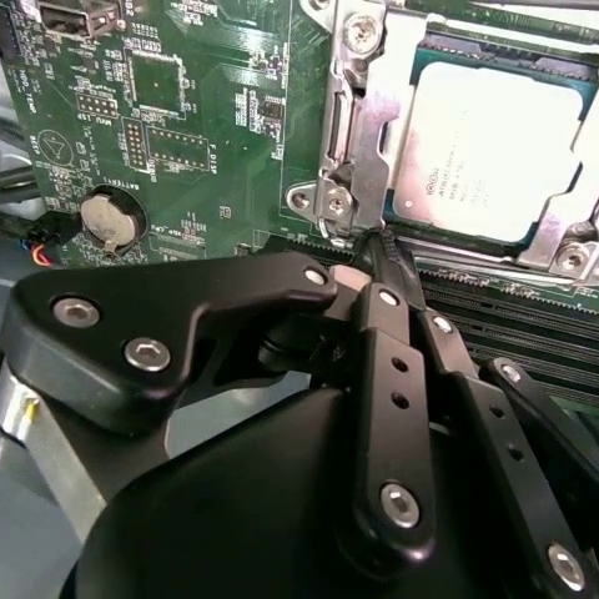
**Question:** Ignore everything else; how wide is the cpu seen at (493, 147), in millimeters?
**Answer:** About 44 millimeters

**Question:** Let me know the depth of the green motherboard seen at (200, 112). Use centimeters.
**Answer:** About 14.5 centimeters

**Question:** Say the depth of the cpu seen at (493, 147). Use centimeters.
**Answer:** About 12.5 centimeters

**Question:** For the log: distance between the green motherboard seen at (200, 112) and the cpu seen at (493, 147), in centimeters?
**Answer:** About 8.4 centimeters

